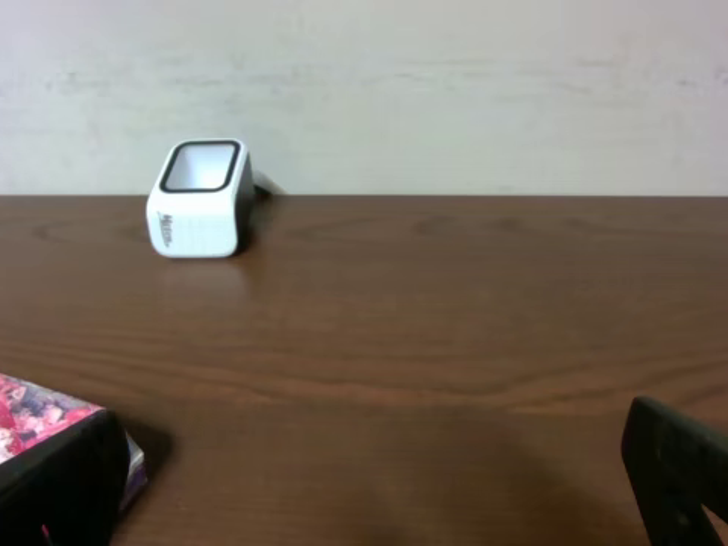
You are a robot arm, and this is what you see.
pixel (5, 261) depth from viewpoint:
20.0 in
closer one (pixel (137, 100), pixel (105, 349)):
pixel (105, 349)
distance between pixel (548, 47) and pixel (105, 349):
19.9 in
pixel (455, 214) distance from pixel (5, 261):
18.9 in
3D distance between pixel (137, 100) and pixel (313, 372):
16.8 in
camera range to pixel (313, 372):
13.7 in
greater camera distance (pixel (548, 47), pixel (263, 188)):
pixel (263, 188)
estimated depth of pixel (455, 214):
21.7 in
